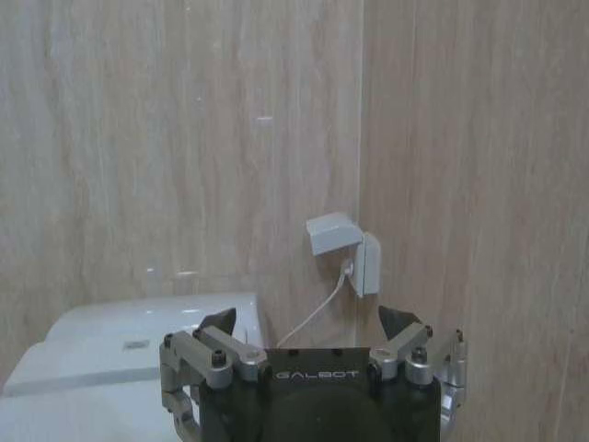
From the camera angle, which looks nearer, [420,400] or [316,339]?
[420,400]

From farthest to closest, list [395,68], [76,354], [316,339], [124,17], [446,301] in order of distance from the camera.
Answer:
[316,339], [124,17], [395,68], [76,354], [446,301]

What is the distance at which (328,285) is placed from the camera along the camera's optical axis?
0.811 m

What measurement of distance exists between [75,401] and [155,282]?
32.3 cm

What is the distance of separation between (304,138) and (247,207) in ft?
0.630

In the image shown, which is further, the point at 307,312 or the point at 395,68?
the point at 307,312

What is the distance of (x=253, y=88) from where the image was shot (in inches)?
28.03

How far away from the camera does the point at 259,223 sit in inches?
30.04

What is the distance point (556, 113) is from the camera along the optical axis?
0.287 metres

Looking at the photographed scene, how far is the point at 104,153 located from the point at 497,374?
80.9 cm

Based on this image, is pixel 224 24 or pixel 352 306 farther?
pixel 352 306

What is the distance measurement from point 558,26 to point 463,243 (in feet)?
0.675

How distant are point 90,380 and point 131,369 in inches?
2.40

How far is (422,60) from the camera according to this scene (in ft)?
1.633

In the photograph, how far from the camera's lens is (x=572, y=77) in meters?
0.272

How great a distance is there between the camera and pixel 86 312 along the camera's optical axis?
635 millimetres

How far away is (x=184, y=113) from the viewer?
70.0 centimetres

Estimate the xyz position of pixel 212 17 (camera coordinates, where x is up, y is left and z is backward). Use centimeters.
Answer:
(35.5, 19.4, -68.0)

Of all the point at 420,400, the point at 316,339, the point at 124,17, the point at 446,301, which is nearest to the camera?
the point at 420,400

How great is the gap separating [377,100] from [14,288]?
916mm

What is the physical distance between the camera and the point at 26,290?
71.6cm

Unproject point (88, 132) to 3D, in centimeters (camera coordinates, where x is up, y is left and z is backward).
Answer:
(15.9, 47.8, -68.1)

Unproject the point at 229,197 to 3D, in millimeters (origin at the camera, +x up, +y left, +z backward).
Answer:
(51, 168, -743)
